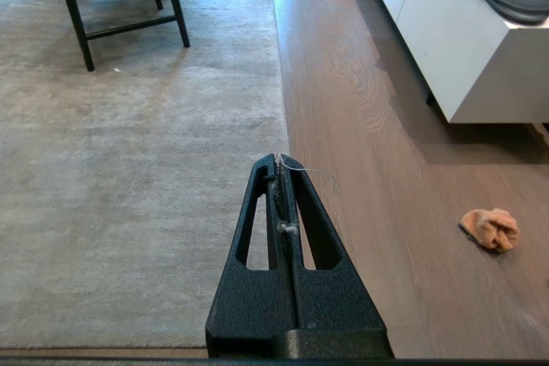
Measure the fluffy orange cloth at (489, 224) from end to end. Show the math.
Actual size ≈ 10.3 cm
Endpoints: (484, 247), (494, 208)
Size in the image = √((494 - 484)² + (247 - 208)²) = 40 px
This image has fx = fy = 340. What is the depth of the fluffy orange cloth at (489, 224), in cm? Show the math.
Depth = focal length · actual size / size in the image = 340 · 10.3 / 40 = 87.6 cm
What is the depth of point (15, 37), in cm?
147.0
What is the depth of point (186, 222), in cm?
91.6
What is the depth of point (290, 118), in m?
1.166
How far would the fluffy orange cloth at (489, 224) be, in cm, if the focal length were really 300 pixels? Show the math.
Depth = focal length · actual size / size in the image = 300 · 10.3 / 40 = 77.2 cm
